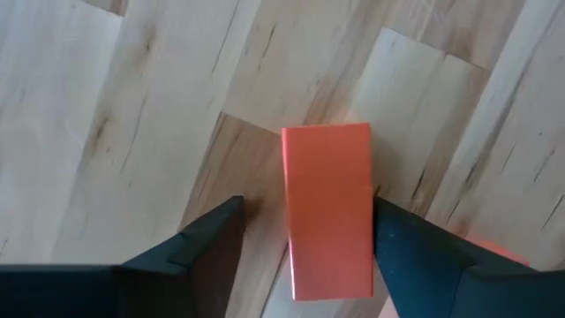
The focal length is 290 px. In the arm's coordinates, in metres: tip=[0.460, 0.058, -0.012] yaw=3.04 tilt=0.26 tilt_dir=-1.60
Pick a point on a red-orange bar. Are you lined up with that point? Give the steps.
Red-orange bar: at (327, 208)
Spot straight below the gripper: (311, 211)
Error right in the image ≈ 0.004 m
Error up in the image ≈ 0.006 m
Image right, in the arm's axes = (cos(yaw), sin(yaw)) = (cos(3.04), sin(3.04)) = (-0.995, 0.101)
Image up, in the arm's axes = (-sin(yaw), cos(yaw)) = (-0.101, -0.995)
Move = error right × image right + error up × image up = 0.004 × (-0.995, 0.101) + 0.006 × (-0.101, -0.995) = (-0.005, -0.006) m
Target = tip + move = (0.460, 0.058) + (-0.005, -0.006) = (0.455, 0.052) m
Length of the move = √((-0.005)² + (-0.006)²) = 0.008 m
Lined up (within 0.02 m)? 0.008 < 0.02, so yes
